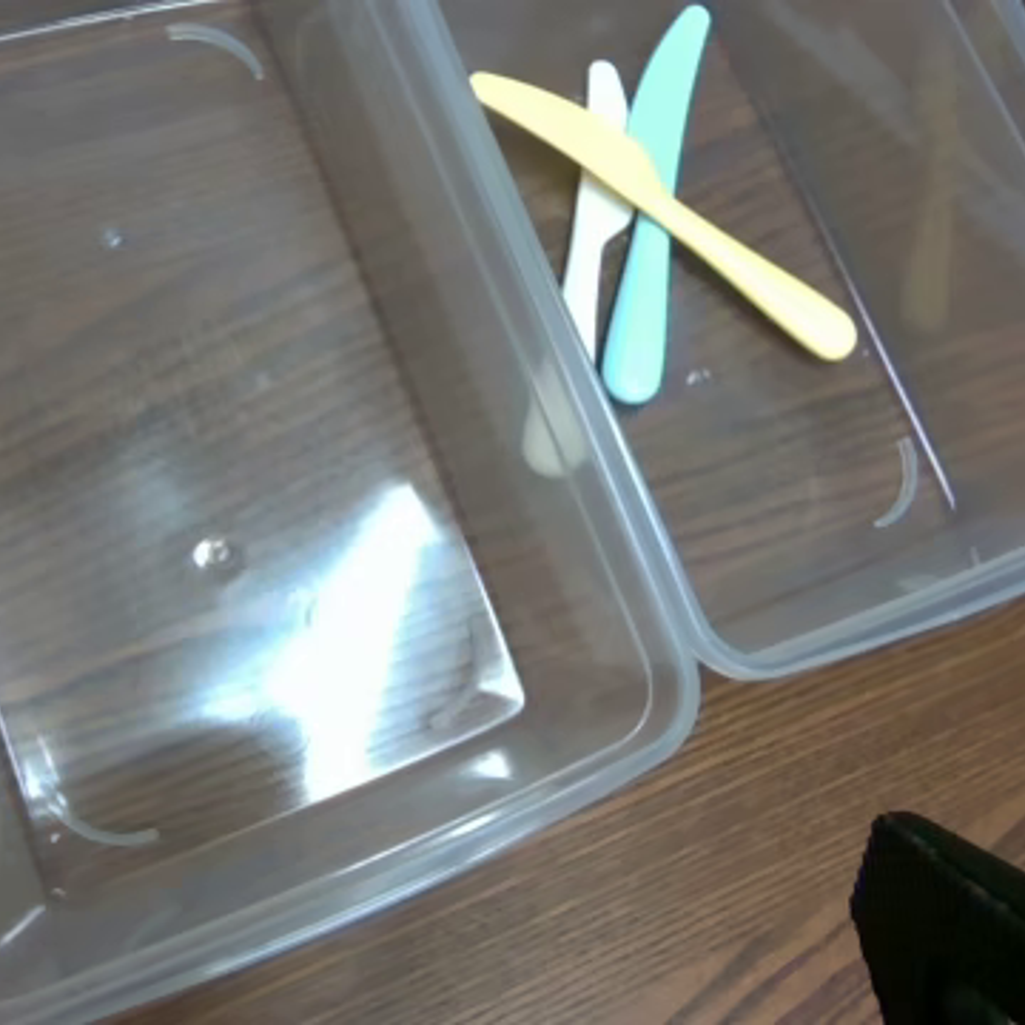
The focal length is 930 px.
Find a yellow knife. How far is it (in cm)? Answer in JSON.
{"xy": [533, 109], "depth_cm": 34.0}
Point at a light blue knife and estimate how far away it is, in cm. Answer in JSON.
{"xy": [667, 89], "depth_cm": 36.4}
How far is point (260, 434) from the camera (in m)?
0.316
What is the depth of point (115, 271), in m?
0.320
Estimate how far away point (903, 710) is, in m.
0.332
